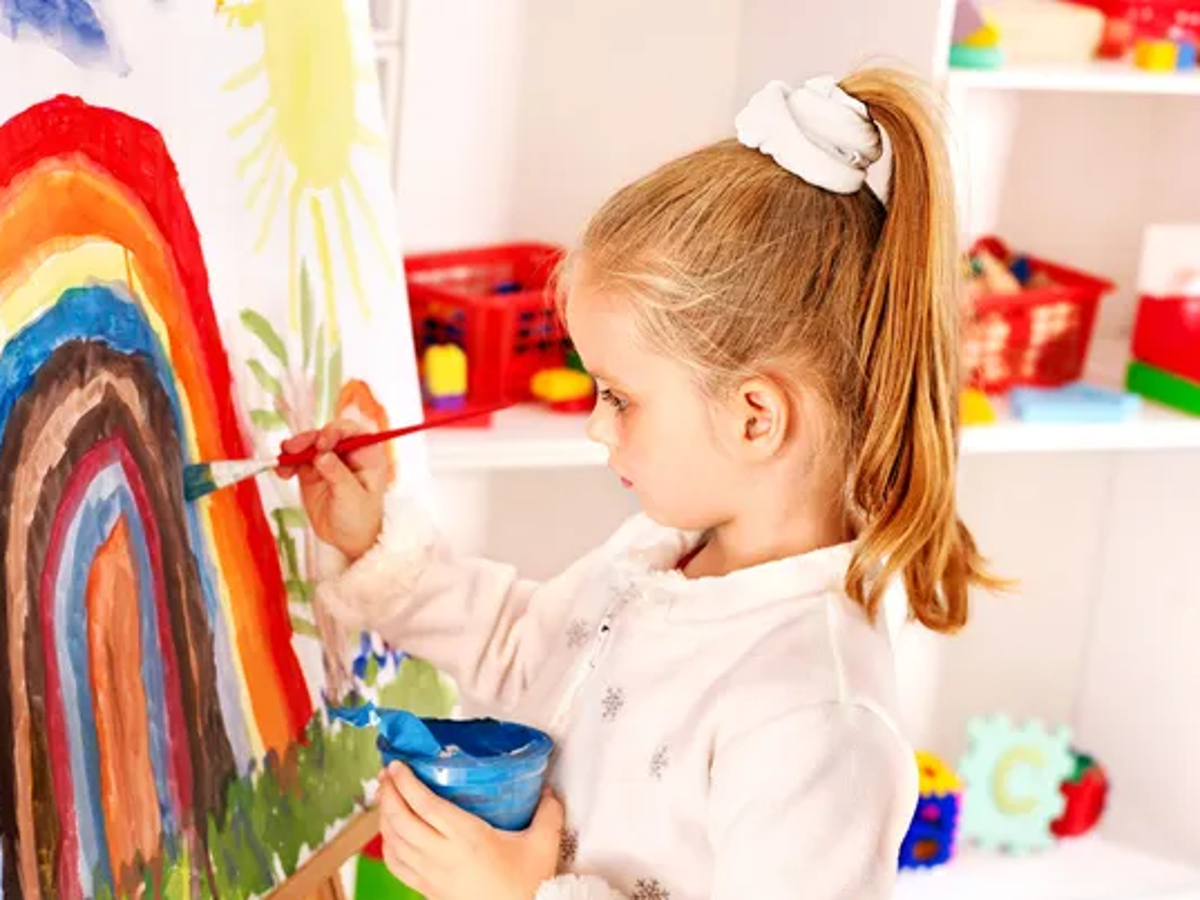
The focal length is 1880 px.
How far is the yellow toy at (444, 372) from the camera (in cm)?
196.0
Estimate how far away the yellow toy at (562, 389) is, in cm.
206.8
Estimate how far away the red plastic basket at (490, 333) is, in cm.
204.5
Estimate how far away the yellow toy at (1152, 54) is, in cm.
215.5
